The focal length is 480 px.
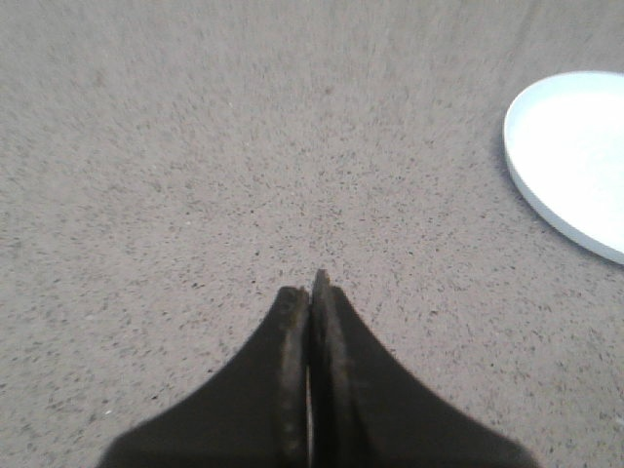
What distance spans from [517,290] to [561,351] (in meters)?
0.04

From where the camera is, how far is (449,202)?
1.047 feet

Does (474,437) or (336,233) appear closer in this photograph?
(474,437)

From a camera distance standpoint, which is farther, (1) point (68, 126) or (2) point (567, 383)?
(1) point (68, 126)

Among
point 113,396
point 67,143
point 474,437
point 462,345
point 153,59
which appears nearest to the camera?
point 474,437

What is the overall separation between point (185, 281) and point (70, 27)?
0.29 meters

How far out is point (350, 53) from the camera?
424 mm

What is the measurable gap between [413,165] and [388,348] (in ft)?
0.46

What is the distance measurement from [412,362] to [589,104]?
0.872 feet

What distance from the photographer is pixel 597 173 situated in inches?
13.31

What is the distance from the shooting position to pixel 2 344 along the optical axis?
246mm

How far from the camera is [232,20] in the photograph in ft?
1.47

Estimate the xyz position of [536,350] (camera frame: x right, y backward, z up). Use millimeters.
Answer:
(119, -256, -73)

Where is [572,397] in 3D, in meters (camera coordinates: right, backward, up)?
(0.130, -0.241, -0.092)

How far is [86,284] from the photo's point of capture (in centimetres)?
27.0

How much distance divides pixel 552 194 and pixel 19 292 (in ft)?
1.09

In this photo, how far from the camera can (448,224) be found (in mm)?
307

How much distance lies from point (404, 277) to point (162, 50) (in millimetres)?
288

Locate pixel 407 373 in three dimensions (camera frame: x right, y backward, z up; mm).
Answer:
(16, -81, -27)

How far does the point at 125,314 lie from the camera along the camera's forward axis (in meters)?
0.26

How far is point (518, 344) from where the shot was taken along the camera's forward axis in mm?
258

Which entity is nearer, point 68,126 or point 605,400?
point 605,400

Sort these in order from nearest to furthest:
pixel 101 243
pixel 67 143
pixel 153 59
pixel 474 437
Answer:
pixel 474 437 < pixel 101 243 < pixel 67 143 < pixel 153 59
